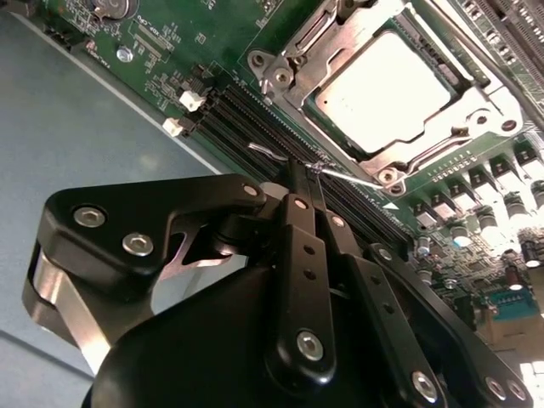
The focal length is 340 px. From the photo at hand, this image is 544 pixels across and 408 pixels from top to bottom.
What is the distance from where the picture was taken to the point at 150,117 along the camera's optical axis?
18.2 centimetres

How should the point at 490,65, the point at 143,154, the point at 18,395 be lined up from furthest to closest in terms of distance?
the point at 143,154, the point at 490,65, the point at 18,395

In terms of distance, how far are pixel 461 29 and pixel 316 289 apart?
10.9 cm

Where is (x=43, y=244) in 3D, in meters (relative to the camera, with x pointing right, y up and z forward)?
(-0.048, -0.009, 0.070)

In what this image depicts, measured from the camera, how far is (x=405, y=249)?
19.2 centimetres

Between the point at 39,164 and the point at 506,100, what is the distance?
18.9cm

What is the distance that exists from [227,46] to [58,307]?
12.3 centimetres

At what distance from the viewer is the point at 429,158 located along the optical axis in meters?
0.153

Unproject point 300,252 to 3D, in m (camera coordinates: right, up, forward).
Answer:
(0.008, -0.013, 0.089)

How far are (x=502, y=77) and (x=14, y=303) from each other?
0.192 meters

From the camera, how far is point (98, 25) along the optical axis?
0.526 ft

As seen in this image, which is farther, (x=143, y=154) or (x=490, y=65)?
(x=143, y=154)

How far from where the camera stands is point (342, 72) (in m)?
0.135

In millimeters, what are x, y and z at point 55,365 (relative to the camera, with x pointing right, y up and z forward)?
(-71, -54, 110)

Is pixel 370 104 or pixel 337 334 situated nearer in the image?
pixel 337 334

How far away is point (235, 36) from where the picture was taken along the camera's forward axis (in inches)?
5.73

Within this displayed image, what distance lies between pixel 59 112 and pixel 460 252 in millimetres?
221

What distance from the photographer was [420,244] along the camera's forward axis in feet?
0.621

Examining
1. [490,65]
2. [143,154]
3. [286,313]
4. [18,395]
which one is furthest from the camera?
[143,154]

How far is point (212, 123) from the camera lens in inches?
6.89

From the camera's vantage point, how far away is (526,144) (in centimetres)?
14.2

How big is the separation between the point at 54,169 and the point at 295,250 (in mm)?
113
